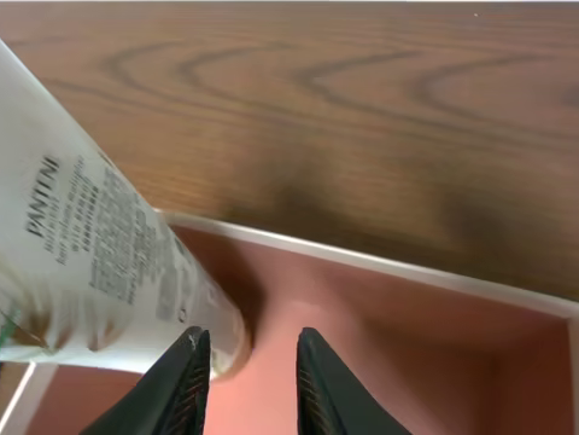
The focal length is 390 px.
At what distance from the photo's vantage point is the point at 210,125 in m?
0.317

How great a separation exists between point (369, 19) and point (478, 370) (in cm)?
29.1

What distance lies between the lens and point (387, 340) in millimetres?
225

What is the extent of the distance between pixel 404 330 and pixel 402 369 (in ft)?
0.068

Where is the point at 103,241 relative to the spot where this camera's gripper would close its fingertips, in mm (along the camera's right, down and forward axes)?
(-39, -28, 5)

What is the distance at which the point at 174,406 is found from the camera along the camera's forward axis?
0.061 m

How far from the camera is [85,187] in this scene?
94mm

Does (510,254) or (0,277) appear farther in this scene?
(510,254)

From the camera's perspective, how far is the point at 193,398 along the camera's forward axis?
0.078 m

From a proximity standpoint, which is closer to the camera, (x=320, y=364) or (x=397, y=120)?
(x=320, y=364)

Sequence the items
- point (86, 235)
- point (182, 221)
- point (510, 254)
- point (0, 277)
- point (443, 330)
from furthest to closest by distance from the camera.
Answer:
point (510, 254) → point (443, 330) → point (182, 221) → point (86, 235) → point (0, 277)

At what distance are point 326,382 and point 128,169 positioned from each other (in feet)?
0.925

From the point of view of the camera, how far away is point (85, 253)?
9.2 centimetres

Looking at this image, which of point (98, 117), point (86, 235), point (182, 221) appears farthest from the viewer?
point (98, 117)

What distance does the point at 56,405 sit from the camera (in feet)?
0.505

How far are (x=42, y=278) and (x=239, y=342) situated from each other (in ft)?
0.465

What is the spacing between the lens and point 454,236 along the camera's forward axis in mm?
252

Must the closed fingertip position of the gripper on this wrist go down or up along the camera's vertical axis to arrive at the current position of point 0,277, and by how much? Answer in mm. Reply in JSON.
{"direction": "up", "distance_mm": 22}

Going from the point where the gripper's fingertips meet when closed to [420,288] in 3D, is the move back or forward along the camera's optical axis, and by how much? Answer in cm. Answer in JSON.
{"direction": "forward", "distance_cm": 6.7}

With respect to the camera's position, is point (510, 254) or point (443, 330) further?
point (510, 254)

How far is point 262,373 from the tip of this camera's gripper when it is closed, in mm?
139

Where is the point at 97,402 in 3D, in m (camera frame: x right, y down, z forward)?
(-0.093, 0.089, 0.179)

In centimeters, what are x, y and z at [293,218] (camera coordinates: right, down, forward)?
(0.2, 0.0, 26.9)

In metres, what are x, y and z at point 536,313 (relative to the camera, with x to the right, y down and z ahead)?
(0.087, 0.034, 0.148)

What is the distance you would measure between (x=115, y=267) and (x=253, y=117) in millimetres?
233

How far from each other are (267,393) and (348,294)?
0.247 feet

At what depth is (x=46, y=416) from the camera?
15.0 cm
